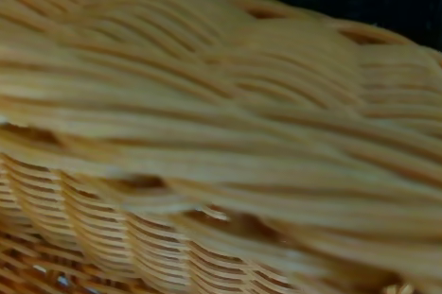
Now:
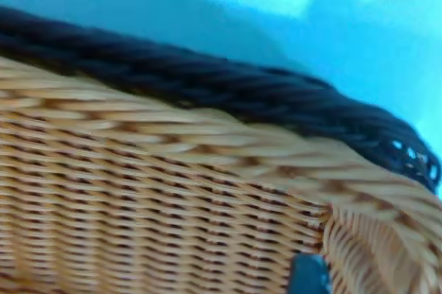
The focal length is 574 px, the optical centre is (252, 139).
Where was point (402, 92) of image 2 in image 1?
out of view
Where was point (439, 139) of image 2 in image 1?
out of view
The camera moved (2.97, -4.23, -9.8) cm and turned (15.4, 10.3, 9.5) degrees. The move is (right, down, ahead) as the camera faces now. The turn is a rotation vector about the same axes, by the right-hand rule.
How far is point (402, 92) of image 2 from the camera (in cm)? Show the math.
In image 1: out of view, so can't triangulate
Depth by eye ≈ 32.5 cm
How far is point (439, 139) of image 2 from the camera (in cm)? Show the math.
In image 1: out of view, so can't triangulate
Depth by eye ≈ 33.3 cm
